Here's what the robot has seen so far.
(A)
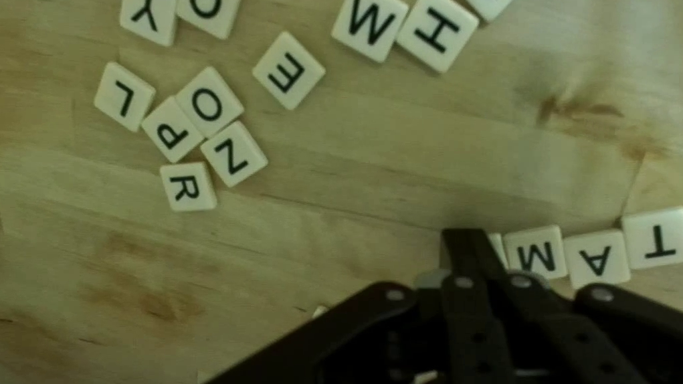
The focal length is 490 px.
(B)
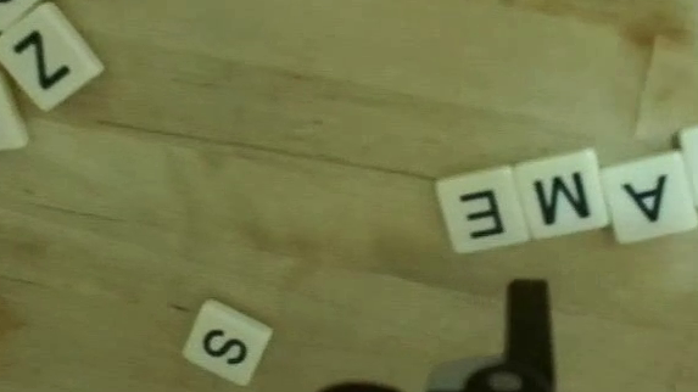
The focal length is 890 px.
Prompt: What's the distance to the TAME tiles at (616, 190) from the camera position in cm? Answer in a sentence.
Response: The TAME tiles at (616, 190) sits 19.5 cm from the camera.

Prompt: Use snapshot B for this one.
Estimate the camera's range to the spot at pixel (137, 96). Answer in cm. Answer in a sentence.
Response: The image puts the spot at pixel (137, 96) at a depth of 22.3 cm.

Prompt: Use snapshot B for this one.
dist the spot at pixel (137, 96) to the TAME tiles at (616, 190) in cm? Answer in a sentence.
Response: The estimated distance from the TAME tiles at (616, 190) to the spot at pixel (137, 96) is 11.4 cm.

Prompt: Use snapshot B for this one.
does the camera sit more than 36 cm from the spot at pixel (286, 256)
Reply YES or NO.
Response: NO

